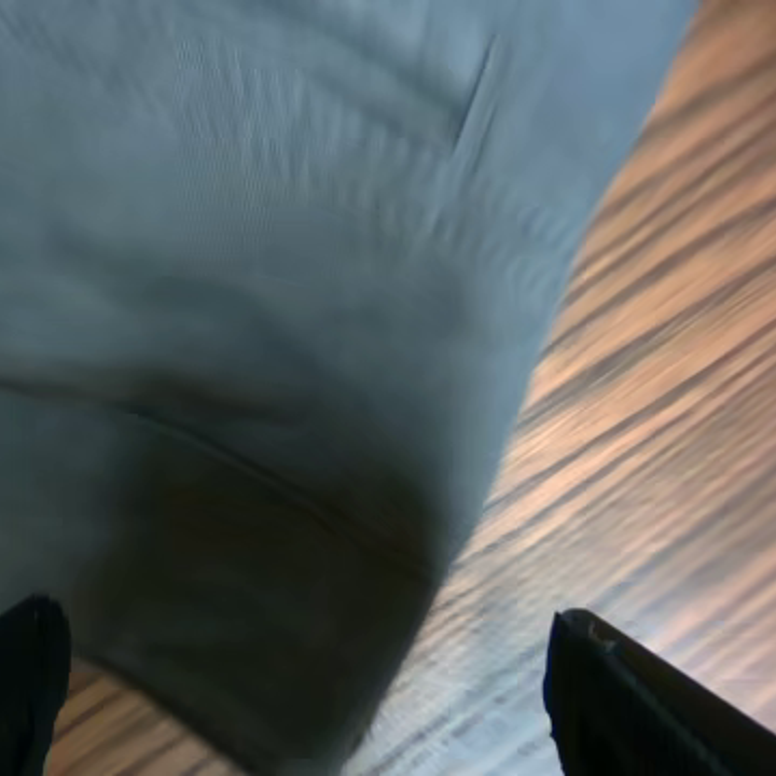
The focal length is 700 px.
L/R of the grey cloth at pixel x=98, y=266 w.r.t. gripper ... left
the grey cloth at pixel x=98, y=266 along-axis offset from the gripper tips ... 42 millimeters
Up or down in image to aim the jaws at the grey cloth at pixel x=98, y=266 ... up
